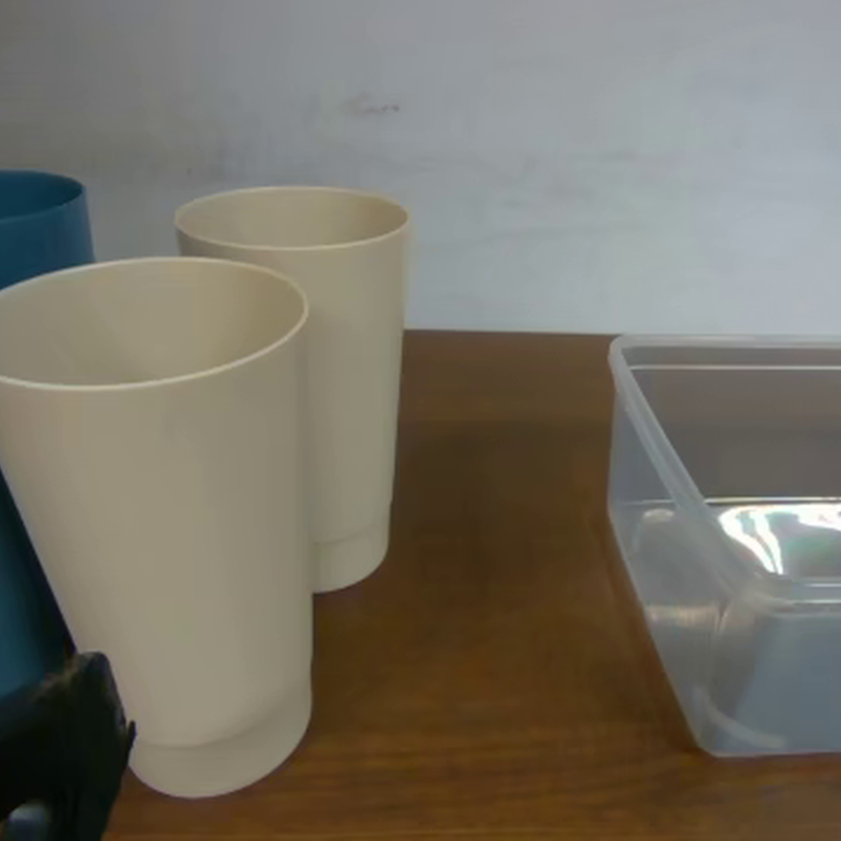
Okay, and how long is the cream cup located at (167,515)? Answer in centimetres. 17.7 centimetres
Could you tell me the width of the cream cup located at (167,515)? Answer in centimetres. 7.5 centimetres
